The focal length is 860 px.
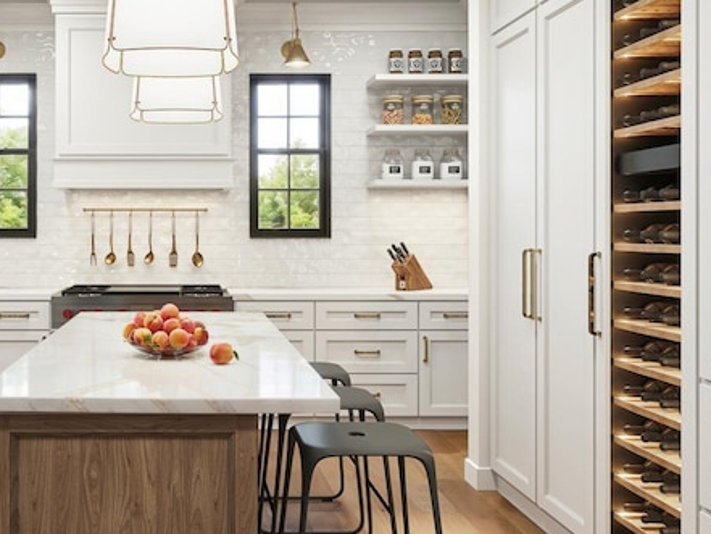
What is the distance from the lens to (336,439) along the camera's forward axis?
2400 mm

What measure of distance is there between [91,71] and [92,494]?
12.3ft

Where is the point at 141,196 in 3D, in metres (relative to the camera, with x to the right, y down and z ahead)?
(-1.44, -0.48, 5.56)

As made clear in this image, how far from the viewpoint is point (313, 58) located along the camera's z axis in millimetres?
5742

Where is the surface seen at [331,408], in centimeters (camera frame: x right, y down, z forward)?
(-6, 31, 187)

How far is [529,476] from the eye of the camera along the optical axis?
12.2 feet

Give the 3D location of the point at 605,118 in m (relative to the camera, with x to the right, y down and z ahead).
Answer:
(0.80, -0.49, 3.09)

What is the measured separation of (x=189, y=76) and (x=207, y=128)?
261 centimetres

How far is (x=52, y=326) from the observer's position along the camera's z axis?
485 centimetres

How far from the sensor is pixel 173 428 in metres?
1.94

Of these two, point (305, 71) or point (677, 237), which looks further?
point (305, 71)

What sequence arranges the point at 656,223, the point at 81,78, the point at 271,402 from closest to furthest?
the point at 271,402
the point at 656,223
the point at 81,78

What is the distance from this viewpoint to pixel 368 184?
5.77 meters

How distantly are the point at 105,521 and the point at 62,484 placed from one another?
0.44 ft

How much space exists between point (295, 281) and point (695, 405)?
11.4 ft

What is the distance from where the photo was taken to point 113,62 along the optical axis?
2.49 m

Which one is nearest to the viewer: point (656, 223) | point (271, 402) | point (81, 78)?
point (271, 402)

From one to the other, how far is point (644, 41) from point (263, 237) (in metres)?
3.22

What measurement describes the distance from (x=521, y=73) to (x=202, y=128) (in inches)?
85.8

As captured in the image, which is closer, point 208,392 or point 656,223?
point 208,392

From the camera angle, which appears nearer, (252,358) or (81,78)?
(252,358)

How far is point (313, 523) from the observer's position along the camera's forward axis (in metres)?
3.56

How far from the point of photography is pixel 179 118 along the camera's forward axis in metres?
3.31
